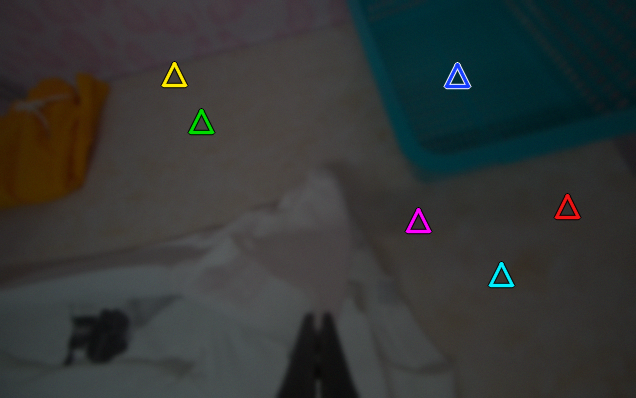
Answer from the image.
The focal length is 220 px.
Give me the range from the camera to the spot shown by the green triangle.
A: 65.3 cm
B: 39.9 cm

B

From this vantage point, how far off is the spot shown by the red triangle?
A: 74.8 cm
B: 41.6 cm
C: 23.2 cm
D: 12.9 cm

C

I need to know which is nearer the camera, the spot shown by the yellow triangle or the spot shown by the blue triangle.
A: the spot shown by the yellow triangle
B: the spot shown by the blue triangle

B

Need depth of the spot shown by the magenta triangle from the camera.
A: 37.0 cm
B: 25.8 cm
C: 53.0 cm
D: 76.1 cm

B

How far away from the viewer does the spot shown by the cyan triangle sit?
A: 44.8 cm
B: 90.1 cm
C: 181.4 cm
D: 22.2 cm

D

